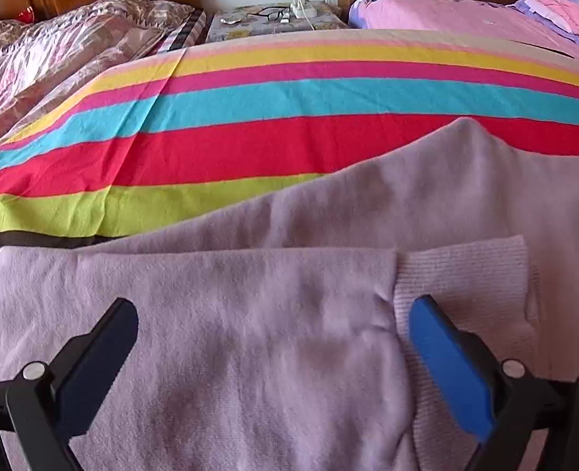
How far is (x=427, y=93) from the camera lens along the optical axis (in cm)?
26.6

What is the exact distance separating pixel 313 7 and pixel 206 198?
1155 mm

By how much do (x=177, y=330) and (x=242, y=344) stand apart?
0.088 feet

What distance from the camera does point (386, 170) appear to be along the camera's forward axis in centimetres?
17.8

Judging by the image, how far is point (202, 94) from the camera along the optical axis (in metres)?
0.284

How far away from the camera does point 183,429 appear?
0.333 feet

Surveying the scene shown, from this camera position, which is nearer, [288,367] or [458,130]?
[288,367]

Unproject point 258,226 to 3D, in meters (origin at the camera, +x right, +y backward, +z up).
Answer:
(-0.016, -0.164, 0.004)

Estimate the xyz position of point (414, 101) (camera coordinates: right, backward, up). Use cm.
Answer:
(11.2, -25.8, 11.6)

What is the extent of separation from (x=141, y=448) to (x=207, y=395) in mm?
35

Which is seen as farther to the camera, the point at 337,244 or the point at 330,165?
the point at 330,165

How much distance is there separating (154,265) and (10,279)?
0.309 ft

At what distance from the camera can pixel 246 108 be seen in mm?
262

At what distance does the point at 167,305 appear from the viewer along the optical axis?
0.411 ft

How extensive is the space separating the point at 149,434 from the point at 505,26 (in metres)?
1.272

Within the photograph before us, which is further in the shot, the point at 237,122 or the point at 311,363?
the point at 237,122

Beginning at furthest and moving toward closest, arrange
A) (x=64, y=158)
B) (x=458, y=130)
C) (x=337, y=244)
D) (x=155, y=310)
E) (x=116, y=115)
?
(x=116, y=115) → (x=64, y=158) → (x=458, y=130) → (x=337, y=244) → (x=155, y=310)

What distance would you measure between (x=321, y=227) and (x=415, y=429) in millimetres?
105

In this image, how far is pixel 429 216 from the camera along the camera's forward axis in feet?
0.549

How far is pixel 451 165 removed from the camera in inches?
7.13

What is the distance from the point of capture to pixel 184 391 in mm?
109

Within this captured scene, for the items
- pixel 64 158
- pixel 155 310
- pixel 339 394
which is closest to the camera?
pixel 339 394

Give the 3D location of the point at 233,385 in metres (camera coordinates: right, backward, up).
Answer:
(-0.020, -0.111, -0.056)
